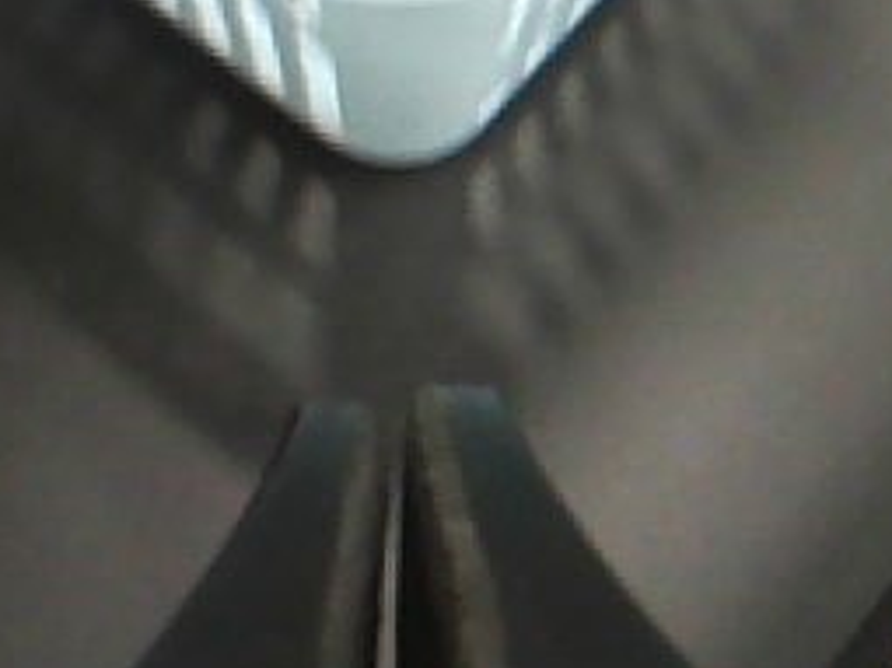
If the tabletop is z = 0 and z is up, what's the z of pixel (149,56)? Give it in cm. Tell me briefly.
It's 0.0 cm up.
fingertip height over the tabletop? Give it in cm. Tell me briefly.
I'd estimate 23.7 cm.
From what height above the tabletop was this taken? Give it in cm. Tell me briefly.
The camera is at 35.8 cm.
